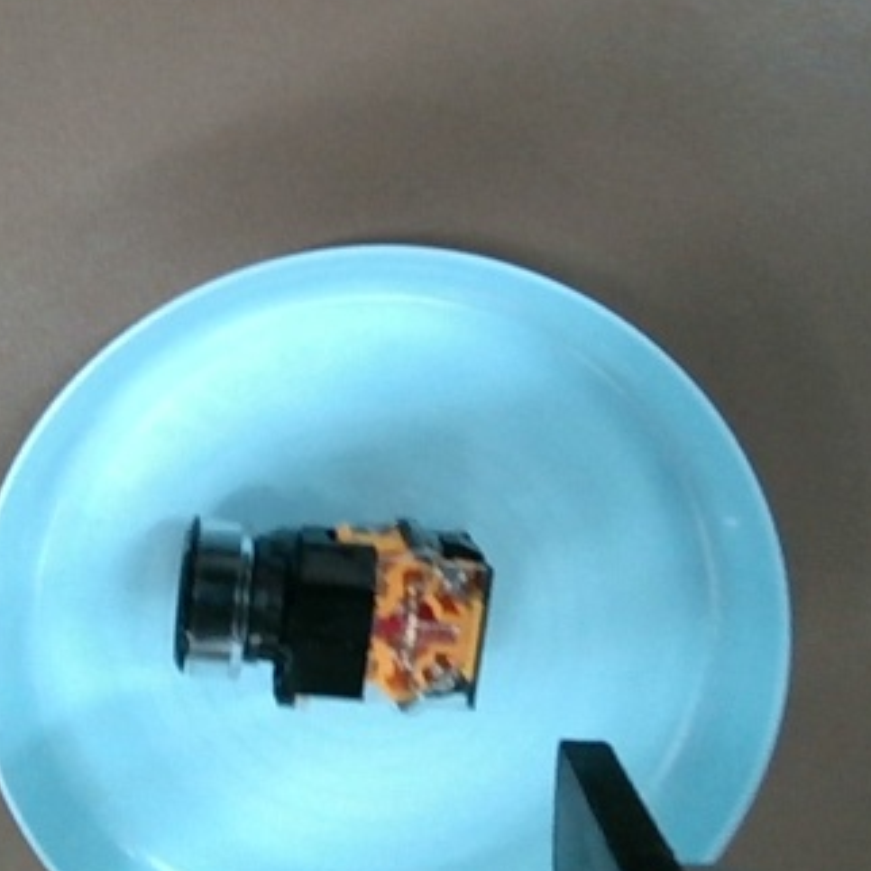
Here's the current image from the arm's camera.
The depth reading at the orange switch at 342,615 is 22 cm.
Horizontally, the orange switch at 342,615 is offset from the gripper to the right.
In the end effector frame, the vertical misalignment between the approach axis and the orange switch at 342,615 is 1 cm up.
